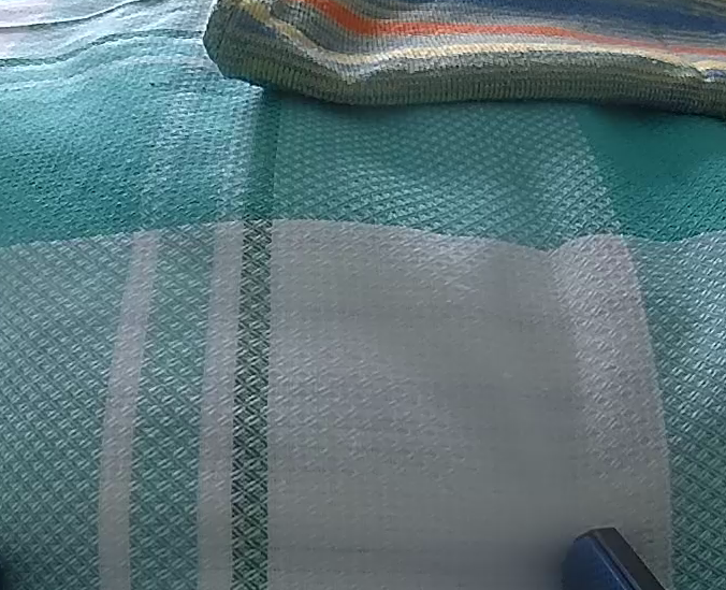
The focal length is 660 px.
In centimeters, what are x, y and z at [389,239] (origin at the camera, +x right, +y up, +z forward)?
(0.5, 1.0, 12.1)

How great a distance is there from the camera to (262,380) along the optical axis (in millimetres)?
102

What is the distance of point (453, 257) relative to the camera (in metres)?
0.119

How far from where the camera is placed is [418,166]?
0.454ft

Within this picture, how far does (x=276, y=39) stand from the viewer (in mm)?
152

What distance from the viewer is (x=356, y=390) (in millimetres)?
102

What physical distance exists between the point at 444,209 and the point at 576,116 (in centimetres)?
5.3

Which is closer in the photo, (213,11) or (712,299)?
(712,299)

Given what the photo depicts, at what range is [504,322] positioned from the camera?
0.364 feet

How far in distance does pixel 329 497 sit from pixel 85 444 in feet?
0.129

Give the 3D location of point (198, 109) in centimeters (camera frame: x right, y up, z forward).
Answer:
(-3.9, 4.6, 15.4)

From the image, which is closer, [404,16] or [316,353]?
[316,353]

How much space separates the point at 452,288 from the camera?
113 mm

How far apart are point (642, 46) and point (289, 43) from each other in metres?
0.112

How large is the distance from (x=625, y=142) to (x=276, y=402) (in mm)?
105

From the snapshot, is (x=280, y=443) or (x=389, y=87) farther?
(x=389, y=87)

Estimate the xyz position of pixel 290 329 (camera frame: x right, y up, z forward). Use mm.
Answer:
(-12, -6, 107)

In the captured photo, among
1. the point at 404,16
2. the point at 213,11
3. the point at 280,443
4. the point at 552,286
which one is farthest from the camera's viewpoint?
the point at 404,16

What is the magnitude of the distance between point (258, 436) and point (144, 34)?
0.152 metres

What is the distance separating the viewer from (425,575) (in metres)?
0.088

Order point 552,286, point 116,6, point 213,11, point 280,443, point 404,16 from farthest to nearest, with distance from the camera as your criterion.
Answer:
point 116,6, point 404,16, point 213,11, point 552,286, point 280,443

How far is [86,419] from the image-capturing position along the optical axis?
98mm

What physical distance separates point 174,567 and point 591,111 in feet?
0.459
